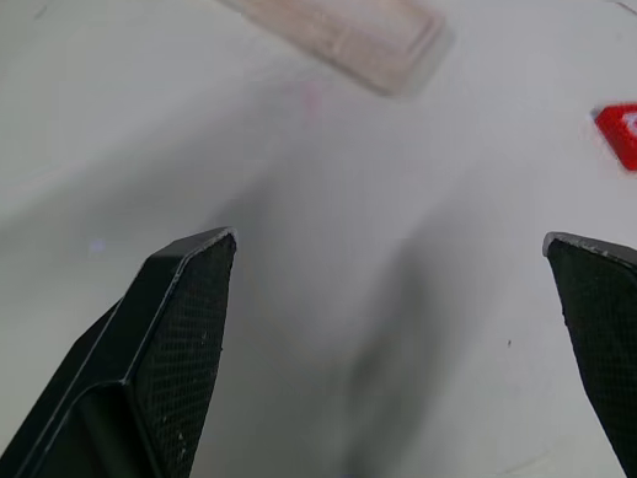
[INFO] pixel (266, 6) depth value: 22 centimetres.
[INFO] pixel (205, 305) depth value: 8 centimetres.
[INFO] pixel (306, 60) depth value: 22 centimetres.
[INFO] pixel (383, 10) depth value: 24 centimetres.
